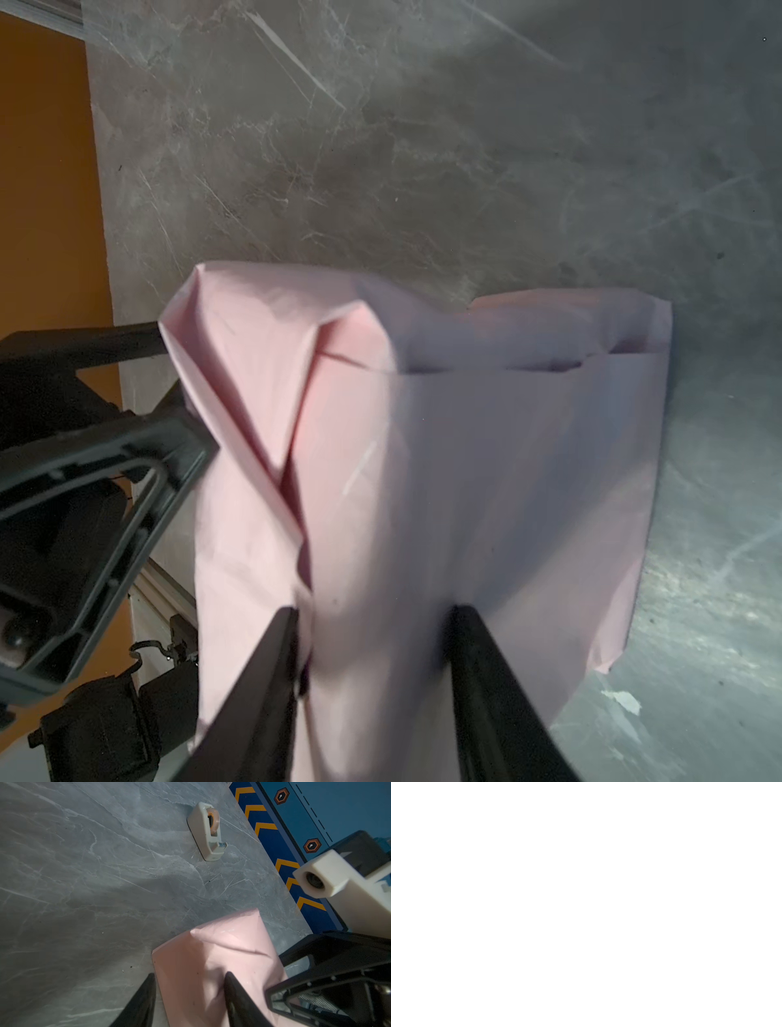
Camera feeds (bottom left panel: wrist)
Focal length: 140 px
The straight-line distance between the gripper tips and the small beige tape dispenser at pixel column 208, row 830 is 294 millimetres.
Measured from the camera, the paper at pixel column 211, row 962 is 89 millimetres away.
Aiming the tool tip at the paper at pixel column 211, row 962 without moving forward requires 14 millimetres to the right and 15 millimetres up.
